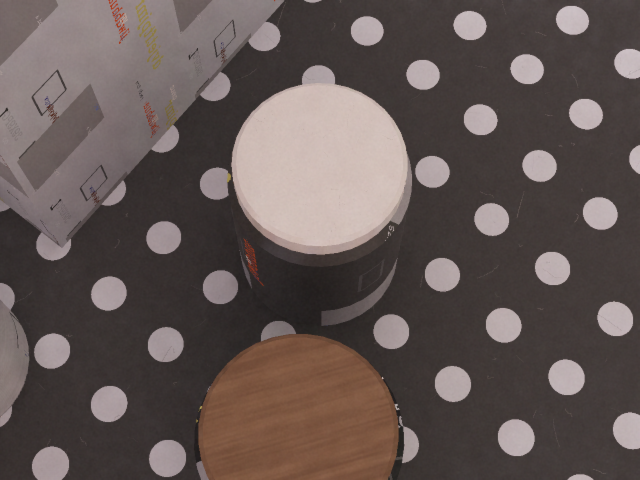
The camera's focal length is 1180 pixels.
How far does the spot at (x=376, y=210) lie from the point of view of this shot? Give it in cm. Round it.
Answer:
approx. 49 cm
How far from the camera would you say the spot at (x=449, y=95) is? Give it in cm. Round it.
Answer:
approx. 64 cm
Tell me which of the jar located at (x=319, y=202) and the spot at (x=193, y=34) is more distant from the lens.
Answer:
the spot at (x=193, y=34)
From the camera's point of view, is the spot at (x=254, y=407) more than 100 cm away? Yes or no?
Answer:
no
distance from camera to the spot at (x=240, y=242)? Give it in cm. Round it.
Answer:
approx. 54 cm
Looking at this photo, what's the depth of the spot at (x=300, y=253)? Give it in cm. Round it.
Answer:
approx. 50 cm
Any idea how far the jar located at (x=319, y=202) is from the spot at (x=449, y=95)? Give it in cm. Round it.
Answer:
approx. 18 cm
